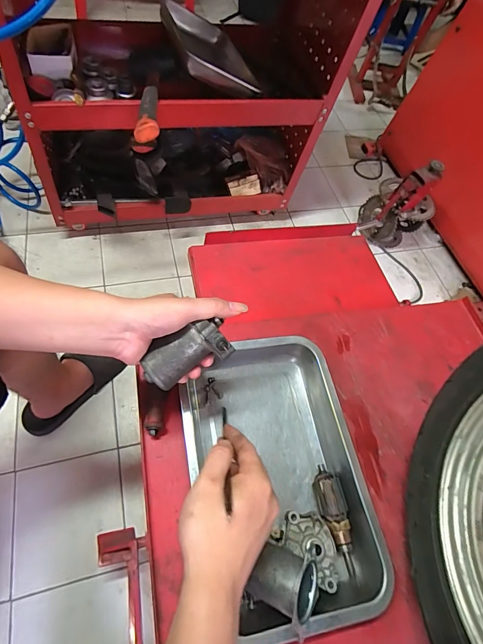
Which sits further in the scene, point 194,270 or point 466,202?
point 466,202

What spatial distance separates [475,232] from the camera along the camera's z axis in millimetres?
1167

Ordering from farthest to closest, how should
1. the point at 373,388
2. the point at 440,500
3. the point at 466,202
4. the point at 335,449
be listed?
the point at 466,202
the point at 373,388
the point at 335,449
the point at 440,500

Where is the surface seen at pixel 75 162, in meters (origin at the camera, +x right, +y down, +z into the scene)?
(-0.451, -0.436, 0.874)

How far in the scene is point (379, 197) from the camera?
1090 mm

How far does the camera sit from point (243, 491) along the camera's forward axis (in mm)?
328

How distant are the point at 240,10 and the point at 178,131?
1.374m

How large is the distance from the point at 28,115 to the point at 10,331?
53.5 centimetres

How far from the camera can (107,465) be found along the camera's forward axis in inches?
29.53

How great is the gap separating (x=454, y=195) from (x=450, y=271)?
9.47 inches

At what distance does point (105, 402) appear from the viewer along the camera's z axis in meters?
0.805

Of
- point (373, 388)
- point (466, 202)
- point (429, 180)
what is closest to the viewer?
point (373, 388)

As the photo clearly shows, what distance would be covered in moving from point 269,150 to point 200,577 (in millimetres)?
989

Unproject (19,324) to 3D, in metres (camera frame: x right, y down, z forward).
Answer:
(-0.202, -0.001, 0.308)

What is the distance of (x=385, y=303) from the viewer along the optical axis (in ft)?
2.167

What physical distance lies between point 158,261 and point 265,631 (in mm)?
792

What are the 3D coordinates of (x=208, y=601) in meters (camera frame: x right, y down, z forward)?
(-0.027, 0.193, 0.284)

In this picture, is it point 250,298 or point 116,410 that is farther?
point 116,410

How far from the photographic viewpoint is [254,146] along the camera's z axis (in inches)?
38.53

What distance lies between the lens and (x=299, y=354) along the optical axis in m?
0.556

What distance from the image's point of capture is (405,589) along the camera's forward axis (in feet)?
1.603

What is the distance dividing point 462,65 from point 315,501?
123.0cm

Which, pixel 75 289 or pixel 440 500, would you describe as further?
pixel 440 500
